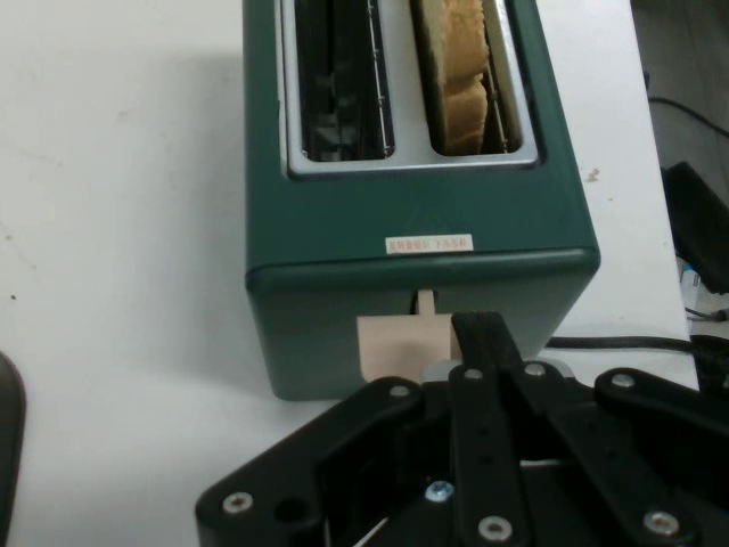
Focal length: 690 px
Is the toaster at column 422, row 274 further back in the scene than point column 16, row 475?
No

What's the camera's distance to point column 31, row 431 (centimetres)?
It's about 36.0 cm away.

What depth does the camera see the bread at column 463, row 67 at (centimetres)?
Looks like 23.7 cm.

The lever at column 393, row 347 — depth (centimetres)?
24.6 cm.

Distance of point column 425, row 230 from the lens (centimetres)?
It's 23.9 cm away.

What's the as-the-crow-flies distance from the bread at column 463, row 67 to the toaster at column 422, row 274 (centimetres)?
I get 7.2 cm.

